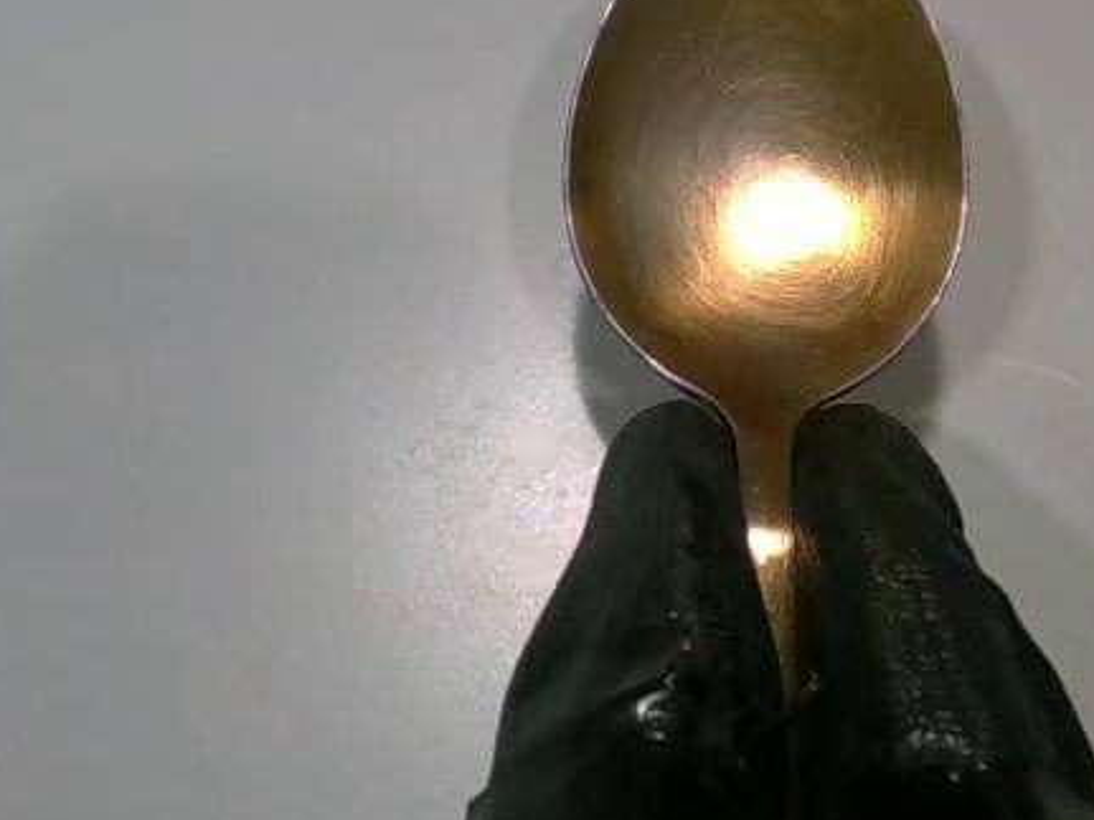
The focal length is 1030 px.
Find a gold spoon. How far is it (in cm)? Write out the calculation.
Position in the image: (767, 161)
Endpoints: (568, 198), (918, 327)
Size in pixels = sqrt((918 - 568)^2 + (327 - 198)^2) = 373 px
Real size ≈ 4.0 cm
Distance = focal length * real size / size in pixels = 1030 * 4.0 / 373 = 11.0 cm
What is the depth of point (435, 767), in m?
0.109
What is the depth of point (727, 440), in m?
0.097
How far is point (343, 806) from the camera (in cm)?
10.8
